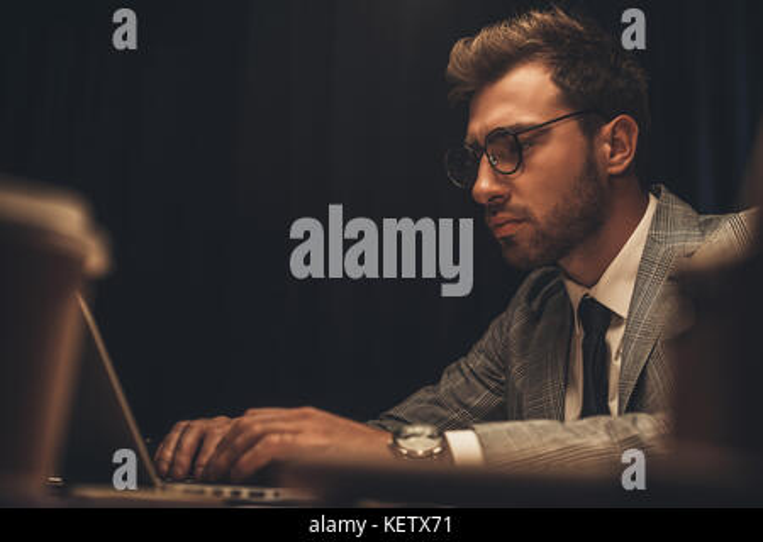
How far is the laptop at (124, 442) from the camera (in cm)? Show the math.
Edge pixels: (77, 297), (304, 502)
Physical size ≈ 23.6 cm
Size in the image = √((304 − 77)² + (502 − 297)²) = 306 px
Focal length ≈ 1690 px
Depth = focal length × physical size ÷ size in the image = 1690 × 23.6 ÷ 306 = 130.3 cm
